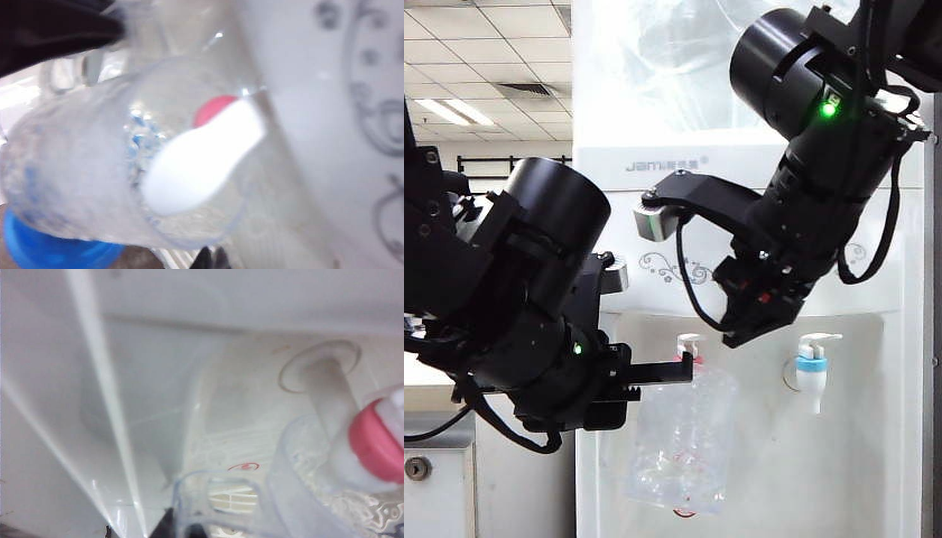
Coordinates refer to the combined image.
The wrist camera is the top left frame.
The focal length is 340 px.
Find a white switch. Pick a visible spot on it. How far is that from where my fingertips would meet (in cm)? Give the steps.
Where the fingertips would meet: at (209, 254), depth ≈ 9.6 cm
White switch: at (203, 156), depth ≈ 10.3 cm
Ahead = object depth - fingertip depth = 10.3 - 9.6 = 0.7 cm
Right of the fingertips ≈ -0.2 cm
Down from the fingertips ≈ -2.6 cm
Total distance = sqrt(ahead^2 + right^2 + down^2) = sqrt(0.7^2 + (-0.2)^2 + (-2.6)^2) = 2.7 cm
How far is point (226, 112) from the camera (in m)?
0.109
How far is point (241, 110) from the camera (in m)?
0.113
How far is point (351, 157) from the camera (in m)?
0.082
